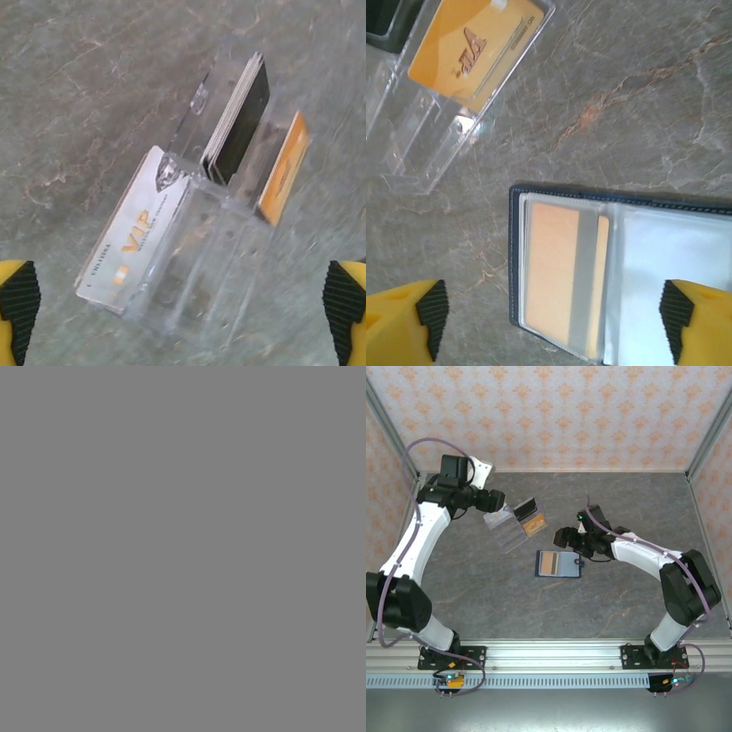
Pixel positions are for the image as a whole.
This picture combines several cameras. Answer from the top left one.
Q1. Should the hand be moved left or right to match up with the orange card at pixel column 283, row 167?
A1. right

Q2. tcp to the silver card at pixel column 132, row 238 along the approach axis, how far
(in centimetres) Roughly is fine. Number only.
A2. 11

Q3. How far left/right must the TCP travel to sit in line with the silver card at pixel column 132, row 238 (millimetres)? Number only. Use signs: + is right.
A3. -28

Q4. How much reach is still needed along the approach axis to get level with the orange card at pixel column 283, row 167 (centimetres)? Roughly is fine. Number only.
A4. 20

